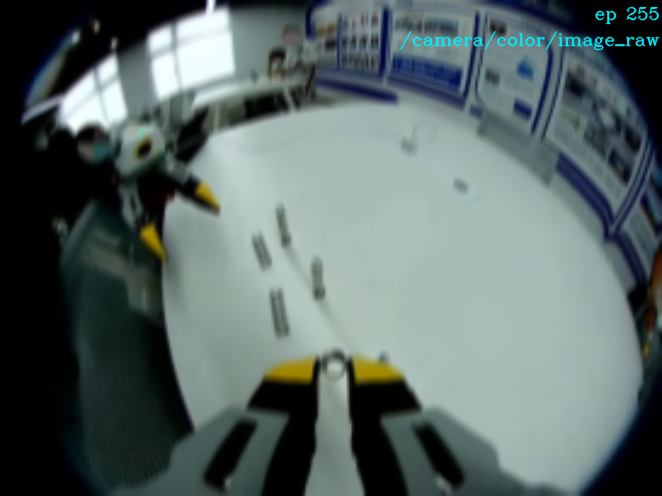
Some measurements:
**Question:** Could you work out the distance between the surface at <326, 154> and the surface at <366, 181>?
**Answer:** 14.2 cm.

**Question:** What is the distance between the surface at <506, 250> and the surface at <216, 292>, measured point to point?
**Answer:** 46.8 cm.

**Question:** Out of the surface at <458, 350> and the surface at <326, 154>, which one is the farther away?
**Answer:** The surface at <326, 154>.

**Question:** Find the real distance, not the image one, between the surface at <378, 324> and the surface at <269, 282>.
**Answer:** 14.1 cm.

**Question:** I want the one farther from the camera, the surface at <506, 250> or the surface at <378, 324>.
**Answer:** The surface at <506, 250>.

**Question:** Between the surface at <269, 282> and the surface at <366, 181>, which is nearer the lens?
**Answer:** The surface at <269, 282>.

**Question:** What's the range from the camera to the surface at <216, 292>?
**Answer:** 25.0 cm.

